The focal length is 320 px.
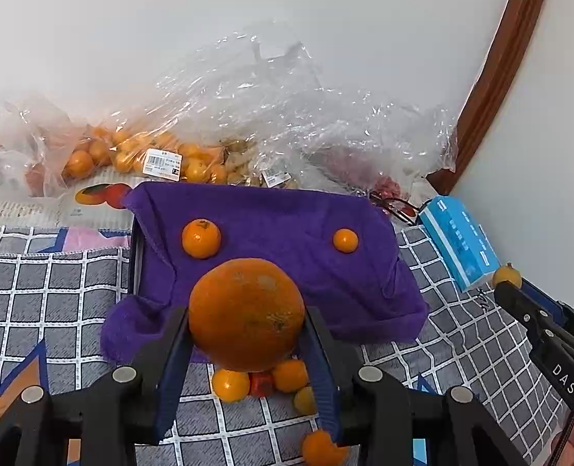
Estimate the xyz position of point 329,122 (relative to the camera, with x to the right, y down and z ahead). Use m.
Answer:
(0.061, -0.152, 0.418)

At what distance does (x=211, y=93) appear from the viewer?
1.290ft

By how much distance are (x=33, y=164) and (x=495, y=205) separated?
0.828 metres

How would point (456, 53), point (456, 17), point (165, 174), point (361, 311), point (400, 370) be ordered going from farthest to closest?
1. point (456, 53)
2. point (456, 17)
3. point (165, 174)
4. point (361, 311)
5. point (400, 370)

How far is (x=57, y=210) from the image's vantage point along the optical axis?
1.048 ft

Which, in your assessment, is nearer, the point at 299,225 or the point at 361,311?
the point at 361,311

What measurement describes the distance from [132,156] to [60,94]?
16.8 centimetres

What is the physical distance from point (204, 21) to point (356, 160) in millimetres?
295

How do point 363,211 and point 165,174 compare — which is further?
point 363,211

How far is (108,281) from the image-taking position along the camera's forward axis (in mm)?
280

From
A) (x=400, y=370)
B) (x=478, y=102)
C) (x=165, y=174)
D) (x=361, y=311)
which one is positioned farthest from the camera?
(x=478, y=102)

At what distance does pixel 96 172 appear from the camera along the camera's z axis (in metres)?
0.391

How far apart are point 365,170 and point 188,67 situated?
287mm

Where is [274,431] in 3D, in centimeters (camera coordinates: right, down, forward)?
(-0.6, 17.7, 24.3)

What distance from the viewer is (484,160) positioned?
2.067ft

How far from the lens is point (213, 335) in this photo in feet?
0.305

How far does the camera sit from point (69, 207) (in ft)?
1.079

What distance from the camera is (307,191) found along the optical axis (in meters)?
0.434

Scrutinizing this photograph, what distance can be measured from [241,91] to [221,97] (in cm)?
3.0

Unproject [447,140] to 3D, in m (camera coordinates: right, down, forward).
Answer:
(0.311, -0.175, 0.533)

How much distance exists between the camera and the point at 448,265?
18.28 inches

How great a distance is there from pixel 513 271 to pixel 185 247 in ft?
1.025

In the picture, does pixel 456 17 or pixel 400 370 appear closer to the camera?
pixel 400 370
